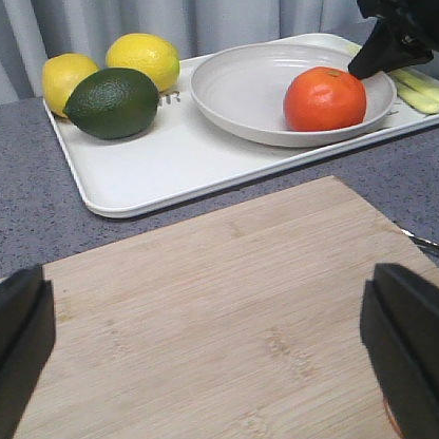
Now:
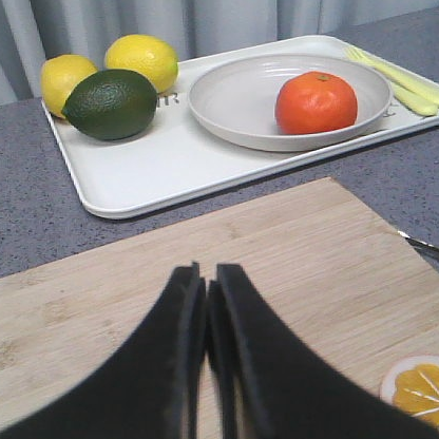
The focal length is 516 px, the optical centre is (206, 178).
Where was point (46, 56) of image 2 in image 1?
[48, 55]
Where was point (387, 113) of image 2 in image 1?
[391, 111]
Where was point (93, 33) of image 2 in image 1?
[94, 32]
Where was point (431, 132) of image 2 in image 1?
[434, 130]
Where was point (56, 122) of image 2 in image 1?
[58, 122]
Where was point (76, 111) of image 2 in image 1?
[78, 110]
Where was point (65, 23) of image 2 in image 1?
[67, 22]
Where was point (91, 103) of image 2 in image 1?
[92, 102]
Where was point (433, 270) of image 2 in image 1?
[437, 269]
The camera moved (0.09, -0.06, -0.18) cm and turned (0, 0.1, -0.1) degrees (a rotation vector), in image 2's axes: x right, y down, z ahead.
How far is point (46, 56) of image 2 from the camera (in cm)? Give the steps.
Same point in image 1: (48, 55)
Lens distortion: small
With the camera's turn undone = (48, 55) rotated by (0, -0.1, 0.1) degrees = (47, 55)
Disparity in x = 47 − 46 = 1 px, too small to triangulate
Depth by eye ≈ 62.2 cm
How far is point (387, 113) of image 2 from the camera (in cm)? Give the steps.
Same point in image 1: (391, 111)
Lens distortion: small
With the camera's turn undone = (391, 111) rotated by (0, -0.1, 0.1) degrees = (390, 111)
Disparity in x = 390 − 387 = 3 px, too small to triangulate
Depth by eye ≈ 51.2 cm
